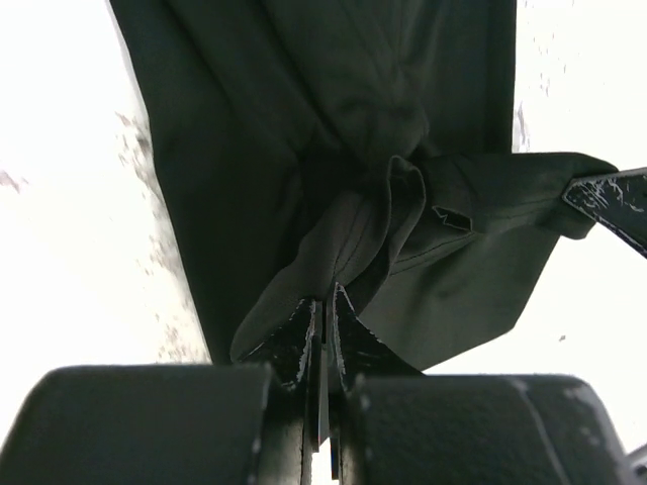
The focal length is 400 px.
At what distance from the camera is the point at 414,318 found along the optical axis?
29.6 centimetres

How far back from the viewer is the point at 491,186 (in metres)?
0.214

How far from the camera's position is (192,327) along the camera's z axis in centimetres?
23.1

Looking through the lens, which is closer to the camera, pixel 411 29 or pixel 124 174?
pixel 124 174

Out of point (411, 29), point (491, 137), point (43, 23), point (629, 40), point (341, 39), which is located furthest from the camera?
point (629, 40)

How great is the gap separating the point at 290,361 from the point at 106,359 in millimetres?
183

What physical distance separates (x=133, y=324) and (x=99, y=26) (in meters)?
0.148

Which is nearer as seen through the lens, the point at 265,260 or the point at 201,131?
the point at 201,131

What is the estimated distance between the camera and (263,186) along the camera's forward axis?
22.0cm

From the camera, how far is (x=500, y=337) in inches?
13.76

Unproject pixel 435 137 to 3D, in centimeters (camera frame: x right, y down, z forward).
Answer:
(6.9, -6.9, 25.6)

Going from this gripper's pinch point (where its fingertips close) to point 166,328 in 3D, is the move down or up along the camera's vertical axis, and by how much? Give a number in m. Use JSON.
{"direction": "down", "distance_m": 0.030}

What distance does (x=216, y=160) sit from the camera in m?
0.204

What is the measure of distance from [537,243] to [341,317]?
0.258 meters

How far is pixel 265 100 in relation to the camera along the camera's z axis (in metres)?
0.203

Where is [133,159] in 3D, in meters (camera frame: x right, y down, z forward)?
(-0.097, -0.042, 0.195)

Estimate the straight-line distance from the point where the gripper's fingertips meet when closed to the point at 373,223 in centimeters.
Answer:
4.5

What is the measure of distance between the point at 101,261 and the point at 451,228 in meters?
0.185

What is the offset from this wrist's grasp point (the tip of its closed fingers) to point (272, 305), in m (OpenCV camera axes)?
(-0.022, 0.007, 0.018)

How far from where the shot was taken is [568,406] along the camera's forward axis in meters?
0.032

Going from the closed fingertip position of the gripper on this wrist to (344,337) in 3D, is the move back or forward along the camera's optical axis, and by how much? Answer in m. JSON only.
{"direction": "back", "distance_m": 0.057}

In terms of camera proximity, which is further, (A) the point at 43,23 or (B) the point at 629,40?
(B) the point at 629,40

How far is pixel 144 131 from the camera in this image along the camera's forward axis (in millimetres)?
194

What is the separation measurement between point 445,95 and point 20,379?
0.287m

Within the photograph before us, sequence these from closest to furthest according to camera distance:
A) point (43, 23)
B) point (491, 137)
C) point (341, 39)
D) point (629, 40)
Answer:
point (43, 23)
point (341, 39)
point (491, 137)
point (629, 40)

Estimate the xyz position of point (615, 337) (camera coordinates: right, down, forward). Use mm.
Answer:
(317, 104, 433)

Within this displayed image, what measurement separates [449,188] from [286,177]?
89 millimetres
